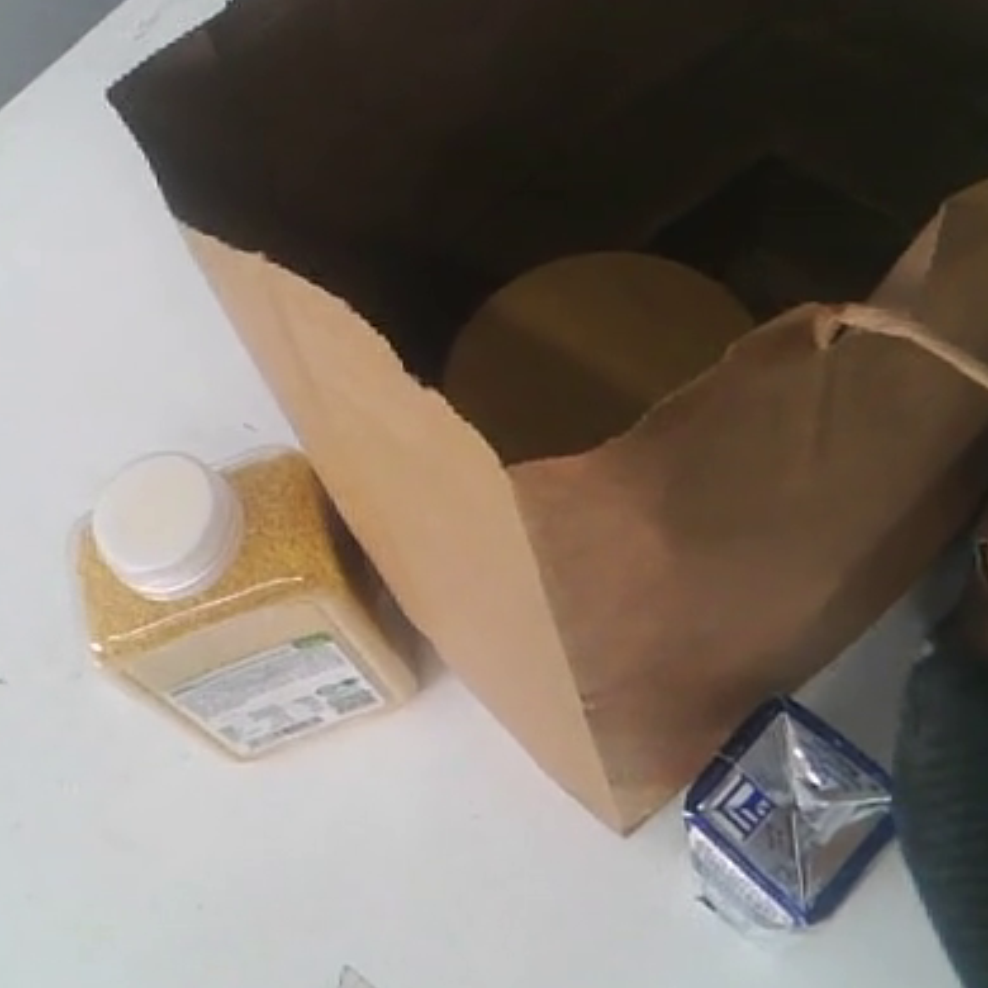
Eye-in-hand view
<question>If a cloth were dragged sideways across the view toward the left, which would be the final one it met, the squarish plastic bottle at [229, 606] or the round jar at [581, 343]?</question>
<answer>the squarish plastic bottle</answer>
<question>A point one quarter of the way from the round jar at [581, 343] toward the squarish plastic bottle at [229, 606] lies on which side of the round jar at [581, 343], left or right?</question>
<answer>left</answer>
